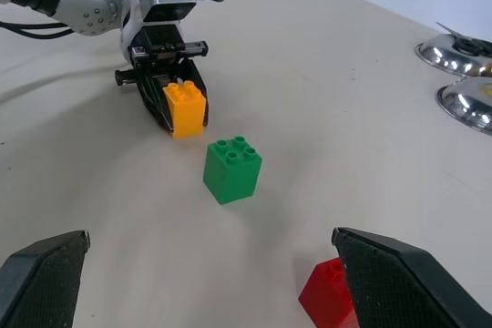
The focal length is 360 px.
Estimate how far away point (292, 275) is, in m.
0.242
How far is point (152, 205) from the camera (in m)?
0.278
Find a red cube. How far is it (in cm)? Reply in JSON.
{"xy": [325, 298], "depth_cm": 20.4}
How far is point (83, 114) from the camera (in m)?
0.357
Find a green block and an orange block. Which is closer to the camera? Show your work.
Green block: at (232, 161), depth ≈ 26.4 cm
Orange block: at (186, 100), depth ≈ 32.5 cm
Comparison: 26.4 < 32.5
Closer to the camera: green block
